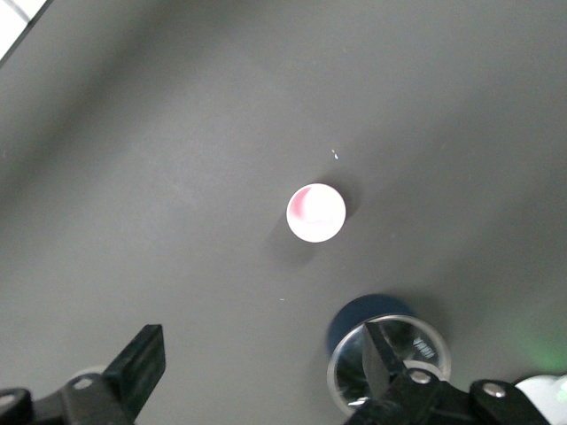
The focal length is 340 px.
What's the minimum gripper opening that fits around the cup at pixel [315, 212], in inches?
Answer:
Somewhere near 3.4 in.
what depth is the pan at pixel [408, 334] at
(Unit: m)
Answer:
Looks like 0.475 m.
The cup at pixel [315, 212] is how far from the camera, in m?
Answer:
About 0.506 m.
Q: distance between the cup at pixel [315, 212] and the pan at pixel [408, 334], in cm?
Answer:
Roughly 21.4 cm.
